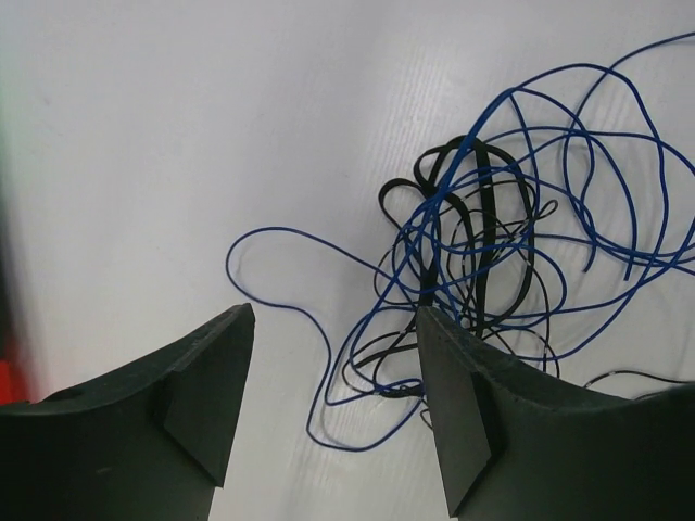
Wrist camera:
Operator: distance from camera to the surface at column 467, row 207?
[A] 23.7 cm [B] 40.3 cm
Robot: A
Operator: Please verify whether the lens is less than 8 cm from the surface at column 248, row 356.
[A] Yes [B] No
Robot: B
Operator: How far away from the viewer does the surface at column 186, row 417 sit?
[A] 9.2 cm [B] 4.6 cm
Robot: A
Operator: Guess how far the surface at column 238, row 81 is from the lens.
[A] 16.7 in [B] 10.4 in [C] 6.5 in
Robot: B
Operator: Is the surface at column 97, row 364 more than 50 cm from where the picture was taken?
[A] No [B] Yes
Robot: A
